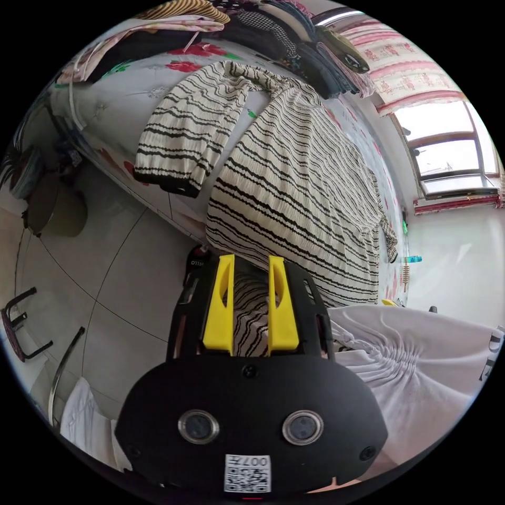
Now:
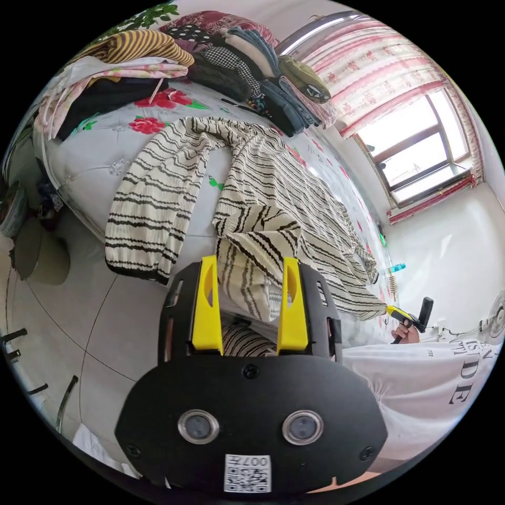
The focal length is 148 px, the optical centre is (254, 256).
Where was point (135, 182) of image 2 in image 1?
[177, 101]
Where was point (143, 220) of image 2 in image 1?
[181, 131]
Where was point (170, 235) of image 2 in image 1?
[207, 147]
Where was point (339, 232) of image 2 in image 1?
[367, 196]
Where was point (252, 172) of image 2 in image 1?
[288, 115]
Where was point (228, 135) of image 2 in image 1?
[266, 81]
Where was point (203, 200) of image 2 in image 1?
[242, 125]
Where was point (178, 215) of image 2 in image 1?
[217, 131]
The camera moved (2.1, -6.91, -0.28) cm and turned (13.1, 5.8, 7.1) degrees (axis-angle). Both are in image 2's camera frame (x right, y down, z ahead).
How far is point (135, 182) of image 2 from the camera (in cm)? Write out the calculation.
In image 1: (177, 101)
Lens distortion: too large to triangulate
Estimated depth ~ 15.6 cm
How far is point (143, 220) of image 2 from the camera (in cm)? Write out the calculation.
In image 1: (181, 131)
Lens distortion: too large to triangulate
Estimated depth ~ 16.4 cm
